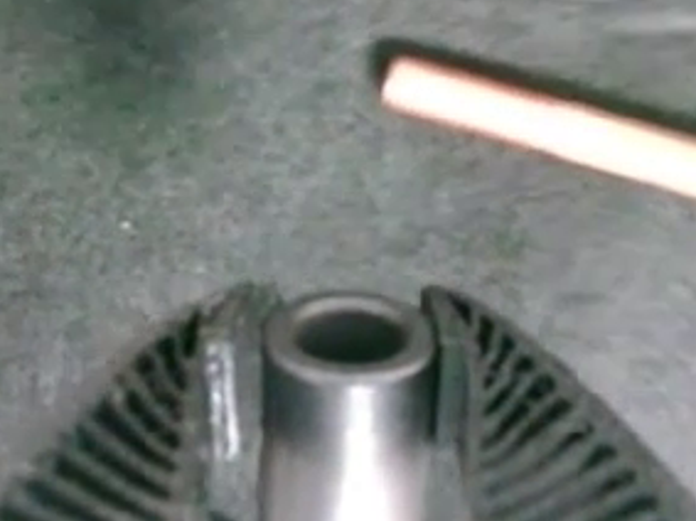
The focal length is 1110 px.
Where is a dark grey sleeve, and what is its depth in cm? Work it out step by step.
Location: (340, 463)
Endpoints: (258, 473), (425, 477)
Apparent size = √((425 - 258)² + (477 - 473)²) = 167 px
Actual size ≈ 1.9 cm
Distance = focal length · actual size / apparent size = 1110 · 1.9 / 167 = 12.6 cm
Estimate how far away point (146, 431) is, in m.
0.104
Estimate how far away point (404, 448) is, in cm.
12.2
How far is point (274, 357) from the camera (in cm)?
12.0
